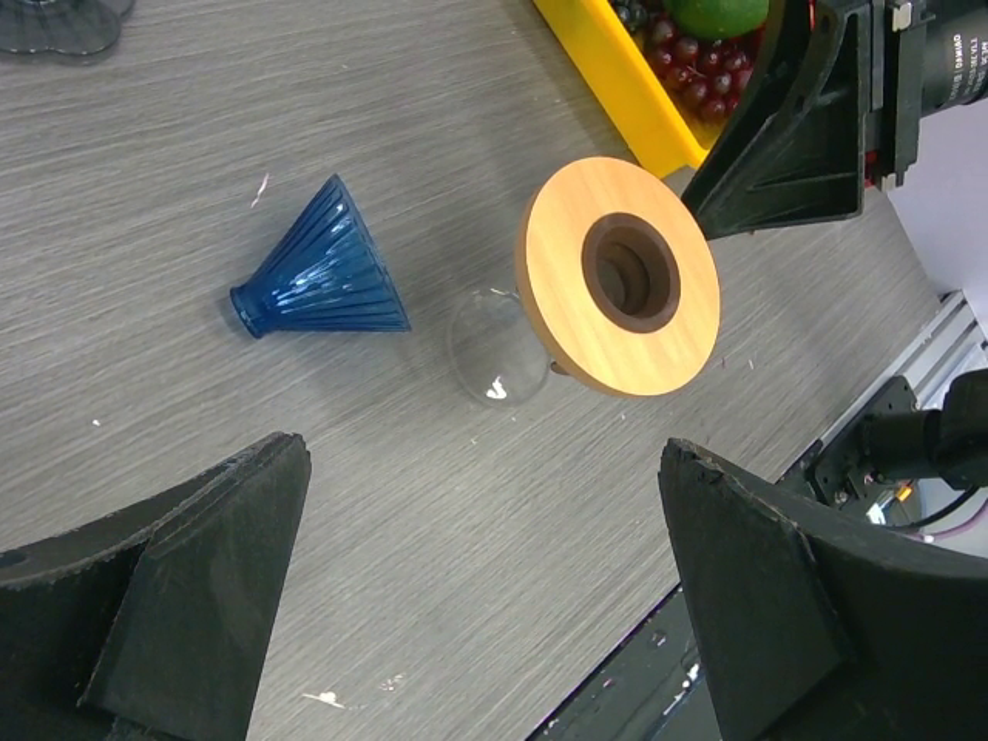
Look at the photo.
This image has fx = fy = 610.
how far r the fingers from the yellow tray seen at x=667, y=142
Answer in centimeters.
41 cm
